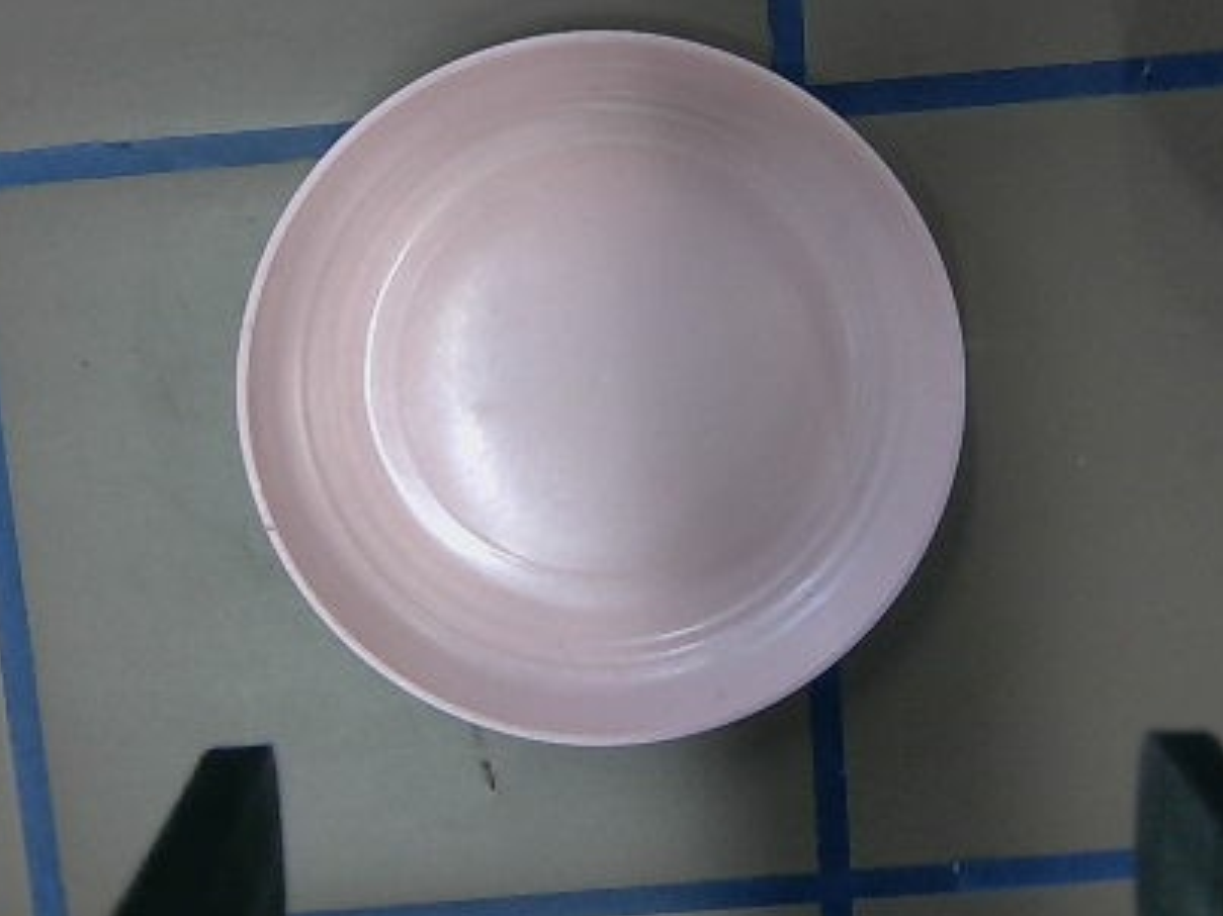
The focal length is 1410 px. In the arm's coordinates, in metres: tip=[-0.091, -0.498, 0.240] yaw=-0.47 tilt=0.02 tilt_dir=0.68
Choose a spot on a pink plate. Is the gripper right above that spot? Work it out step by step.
Pink plate: at (599, 350)
Where the gripper would land: (633, 378)
Offset right in the picture ~ -0.010 m
Offset up in the picture ~ 0.008 m
Picture right, in the arm's axes = (cos(yaw), sin(yaw)) = (cos(-0.47), sin(-0.47)) = (0.892, -0.453)
Picture up, in the arm's axes = (-sin(yaw), cos(yaw)) = (0.453, 0.892)
Move = offset right * picture right + offset up * picture up = -0.010 * (0.892, -0.453) + 0.008 * (0.453, 0.892) = (-0.005, 0.012) m
Goal = tip + move = (-0.091, -0.498) + (-0.005, 0.012) = (-0.096, -0.486) m
Length of the move = sqrt((-0.005)**2 + 0.012**2) = 0.013 m
Lined up (within 0.02 m)? 0.013 < 0.02, so yes
